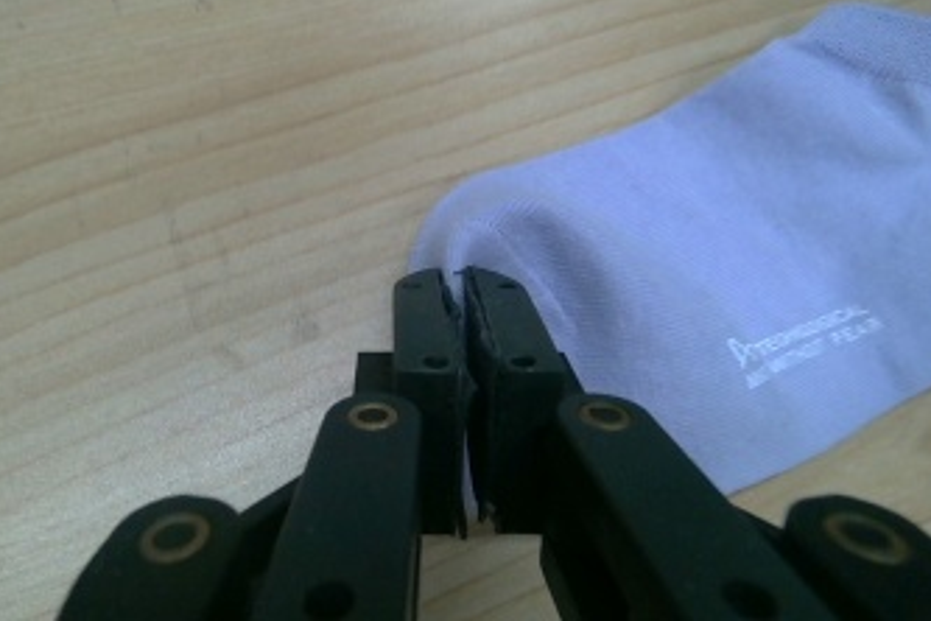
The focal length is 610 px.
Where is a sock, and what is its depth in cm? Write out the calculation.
Pixel: (739, 244)
Edge pixels: (678, 105), (837, 441)
Span in the image = sqrt((837 - 678)^2 + (441 - 105)^2) = 372 px
True span ≈ 8.2 cm
Distance from the camera = focal length * true span / span in the image = 610 * 8.2 / 372 = 13.4 cm
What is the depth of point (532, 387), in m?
0.076
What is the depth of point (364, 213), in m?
0.138
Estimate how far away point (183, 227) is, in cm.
13.4
